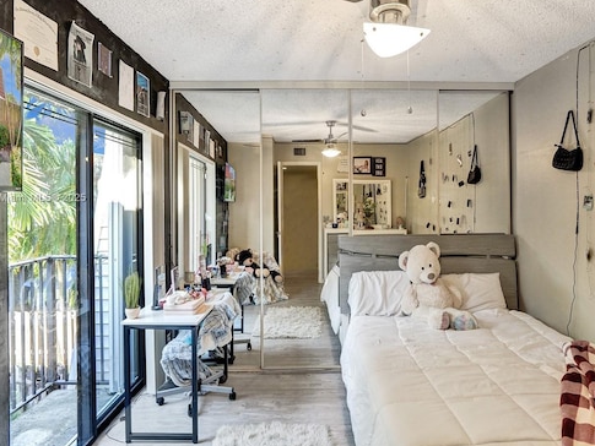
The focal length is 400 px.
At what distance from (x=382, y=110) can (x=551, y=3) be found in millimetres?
1710

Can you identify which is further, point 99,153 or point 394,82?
point 394,82

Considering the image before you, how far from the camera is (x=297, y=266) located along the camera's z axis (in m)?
4.22

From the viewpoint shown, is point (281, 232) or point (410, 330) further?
point (281, 232)

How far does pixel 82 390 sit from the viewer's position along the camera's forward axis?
2.45 meters

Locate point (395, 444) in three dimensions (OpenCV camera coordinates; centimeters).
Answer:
(37, 83, 152)

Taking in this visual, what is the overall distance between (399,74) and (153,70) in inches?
74.9

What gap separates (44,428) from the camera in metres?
2.40

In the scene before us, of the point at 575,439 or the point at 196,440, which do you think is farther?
the point at 196,440

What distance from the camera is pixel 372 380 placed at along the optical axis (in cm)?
203

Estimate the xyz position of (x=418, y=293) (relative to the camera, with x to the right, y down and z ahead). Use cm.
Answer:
(92, 52, 296)

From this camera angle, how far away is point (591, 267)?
7.92 ft

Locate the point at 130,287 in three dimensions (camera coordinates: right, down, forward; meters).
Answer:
(-1.13, 0.43, 2.80)

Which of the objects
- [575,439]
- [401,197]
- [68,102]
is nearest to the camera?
[575,439]

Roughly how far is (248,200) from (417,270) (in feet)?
5.76

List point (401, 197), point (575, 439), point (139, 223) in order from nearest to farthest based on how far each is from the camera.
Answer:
1. point (575, 439)
2. point (139, 223)
3. point (401, 197)

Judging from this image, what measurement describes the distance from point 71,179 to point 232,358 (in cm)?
203

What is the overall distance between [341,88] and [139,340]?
254cm

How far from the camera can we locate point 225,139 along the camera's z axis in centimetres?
409

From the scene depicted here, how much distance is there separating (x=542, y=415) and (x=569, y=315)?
4.52 feet

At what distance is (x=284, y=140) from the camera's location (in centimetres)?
388

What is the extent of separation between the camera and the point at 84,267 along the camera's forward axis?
7.96 ft

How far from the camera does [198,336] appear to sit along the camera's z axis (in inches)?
102
